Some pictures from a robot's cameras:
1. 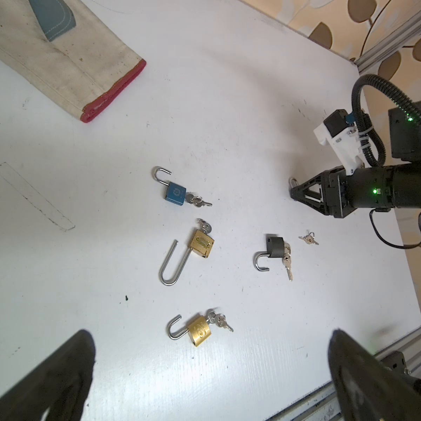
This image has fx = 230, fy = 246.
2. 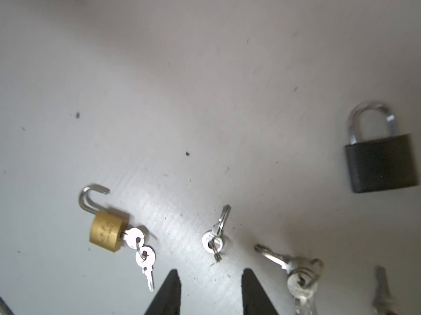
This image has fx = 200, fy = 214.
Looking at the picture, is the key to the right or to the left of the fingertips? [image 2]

Left.

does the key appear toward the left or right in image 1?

Right.

